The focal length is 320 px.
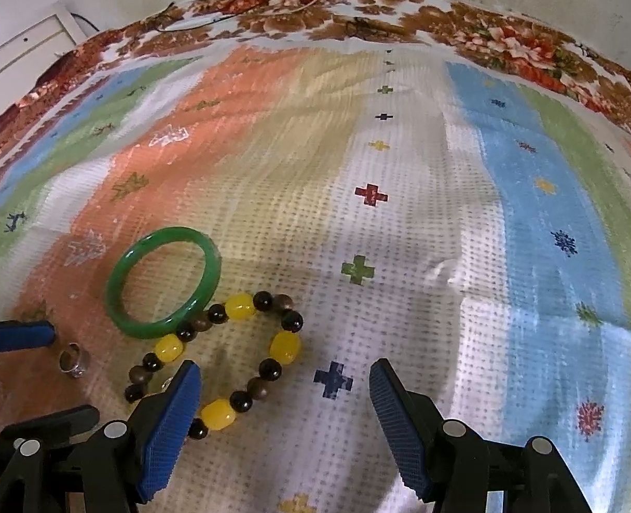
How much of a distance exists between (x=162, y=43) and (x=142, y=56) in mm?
75

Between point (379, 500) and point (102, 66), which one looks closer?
point (379, 500)

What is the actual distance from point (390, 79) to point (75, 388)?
0.403 meters

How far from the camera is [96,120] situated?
339 mm

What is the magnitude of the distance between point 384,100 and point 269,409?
0.944 ft

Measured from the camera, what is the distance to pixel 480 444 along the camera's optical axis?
0.064 metres

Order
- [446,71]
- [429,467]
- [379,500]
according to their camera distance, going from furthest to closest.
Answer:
[446,71]
[379,500]
[429,467]

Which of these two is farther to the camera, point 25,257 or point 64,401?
point 25,257

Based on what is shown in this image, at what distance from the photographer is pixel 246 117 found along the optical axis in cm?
27.9

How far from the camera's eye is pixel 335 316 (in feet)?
0.482

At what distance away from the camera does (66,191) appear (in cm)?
23.6

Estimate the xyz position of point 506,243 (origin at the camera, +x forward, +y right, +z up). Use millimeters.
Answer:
(168, 115, 11)

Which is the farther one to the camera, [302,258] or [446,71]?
[446,71]

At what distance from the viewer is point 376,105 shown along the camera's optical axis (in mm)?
279

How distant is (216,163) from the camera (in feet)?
0.765

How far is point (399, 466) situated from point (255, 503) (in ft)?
0.215

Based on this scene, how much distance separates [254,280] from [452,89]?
0.329 metres

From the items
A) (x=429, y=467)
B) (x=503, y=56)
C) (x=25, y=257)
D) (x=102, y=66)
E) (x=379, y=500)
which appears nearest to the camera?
(x=429, y=467)

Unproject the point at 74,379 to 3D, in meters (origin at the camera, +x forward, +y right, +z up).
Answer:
(0.130, -0.134, -0.065)

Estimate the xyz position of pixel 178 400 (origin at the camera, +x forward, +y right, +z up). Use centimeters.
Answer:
(8.5, -4.2, -4.4)

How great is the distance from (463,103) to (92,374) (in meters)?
0.400

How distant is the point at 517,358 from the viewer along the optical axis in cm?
12.9

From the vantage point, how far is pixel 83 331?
149 millimetres
